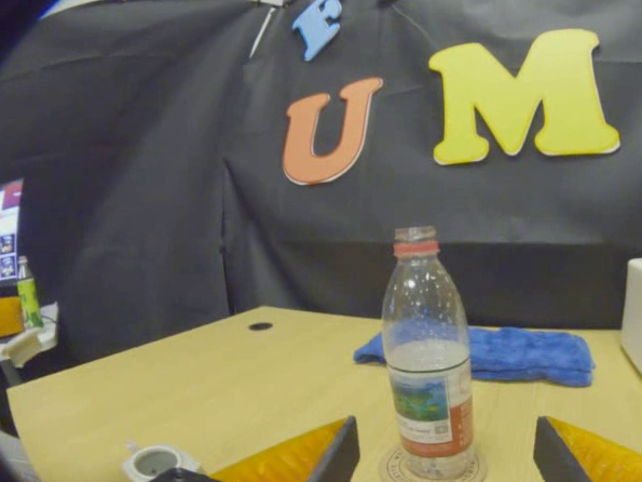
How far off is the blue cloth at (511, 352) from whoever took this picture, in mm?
~408 mm
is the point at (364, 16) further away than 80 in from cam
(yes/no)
No
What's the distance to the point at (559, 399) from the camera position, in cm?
~28.2 cm
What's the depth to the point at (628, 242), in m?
~0.375 m
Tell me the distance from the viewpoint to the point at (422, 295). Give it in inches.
~8.3 in
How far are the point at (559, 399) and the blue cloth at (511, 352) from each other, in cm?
~12.8 cm
